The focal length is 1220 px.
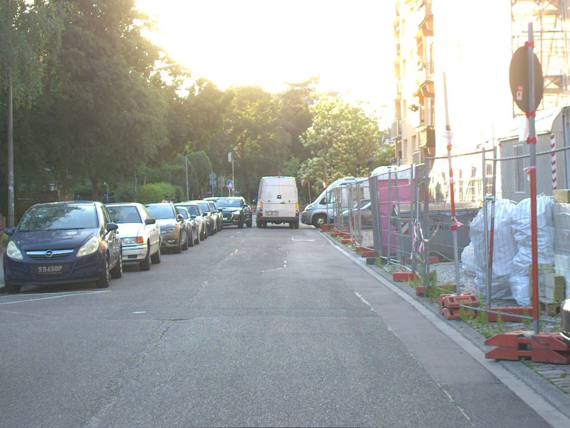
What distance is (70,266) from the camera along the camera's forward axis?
19.5m

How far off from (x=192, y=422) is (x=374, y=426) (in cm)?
124

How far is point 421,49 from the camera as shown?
79160 millimetres

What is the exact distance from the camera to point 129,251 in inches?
963

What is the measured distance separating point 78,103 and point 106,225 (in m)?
23.6

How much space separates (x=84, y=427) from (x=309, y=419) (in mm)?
1511

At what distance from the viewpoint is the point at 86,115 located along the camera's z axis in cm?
4364

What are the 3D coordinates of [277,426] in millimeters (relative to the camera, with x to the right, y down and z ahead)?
(-49, 1386, 8033)

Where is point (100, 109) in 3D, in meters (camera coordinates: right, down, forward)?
(-7.39, -4.15, 48.83)

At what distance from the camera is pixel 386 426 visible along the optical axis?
813 cm

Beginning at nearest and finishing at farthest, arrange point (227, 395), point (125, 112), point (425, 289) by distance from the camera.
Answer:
point (227, 395), point (425, 289), point (125, 112)

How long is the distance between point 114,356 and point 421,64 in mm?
70102

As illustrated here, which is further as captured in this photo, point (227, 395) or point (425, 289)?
point (425, 289)

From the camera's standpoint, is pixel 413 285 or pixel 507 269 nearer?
pixel 507 269

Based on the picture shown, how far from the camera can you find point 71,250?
19.6 metres

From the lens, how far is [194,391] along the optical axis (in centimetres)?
943

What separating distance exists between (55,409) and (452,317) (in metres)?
7.22

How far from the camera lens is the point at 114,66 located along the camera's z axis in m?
44.3

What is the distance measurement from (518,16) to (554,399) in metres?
23.9

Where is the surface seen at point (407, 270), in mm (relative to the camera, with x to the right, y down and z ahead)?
(2451, 1133, 24565)

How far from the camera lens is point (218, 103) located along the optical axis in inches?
2777

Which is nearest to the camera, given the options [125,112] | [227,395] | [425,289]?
[227,395]

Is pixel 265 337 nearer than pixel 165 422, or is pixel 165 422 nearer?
pixel 165 422
